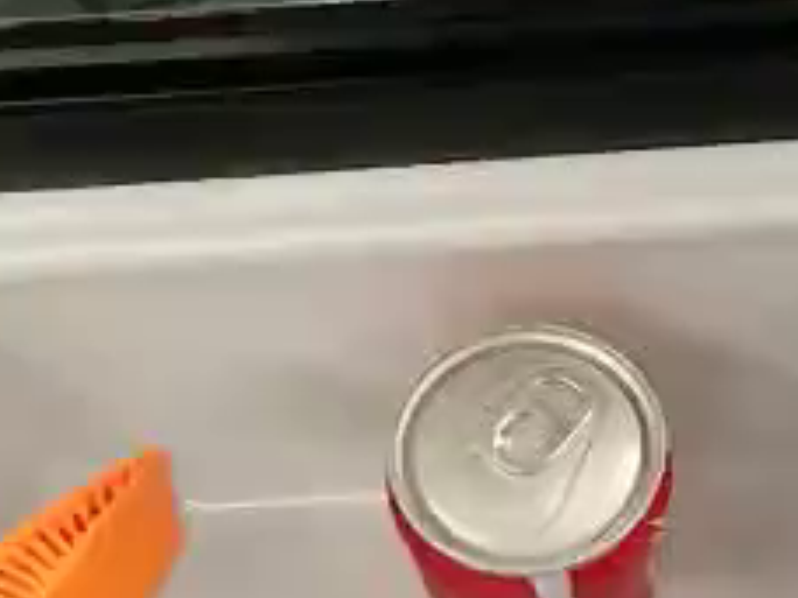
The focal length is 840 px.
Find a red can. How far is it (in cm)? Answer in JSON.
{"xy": [530, 473], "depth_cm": 15.6}
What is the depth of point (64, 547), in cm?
14.3
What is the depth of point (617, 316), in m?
0.189
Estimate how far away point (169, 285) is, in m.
0.180
